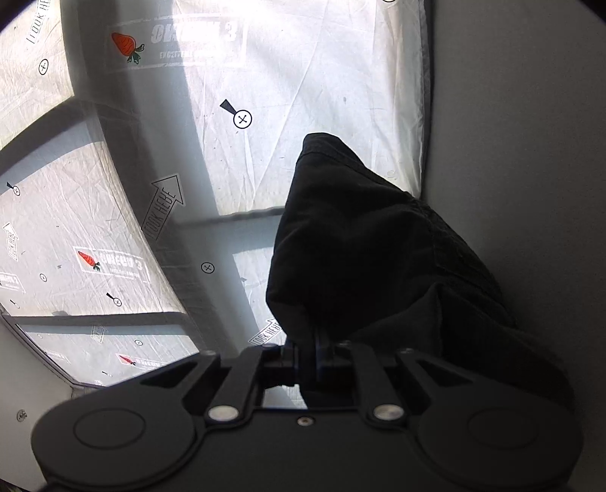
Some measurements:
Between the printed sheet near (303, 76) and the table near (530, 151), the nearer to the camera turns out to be the table.
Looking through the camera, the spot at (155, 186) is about 39 centimetres away.
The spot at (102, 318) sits 63 centimetres from the camera.
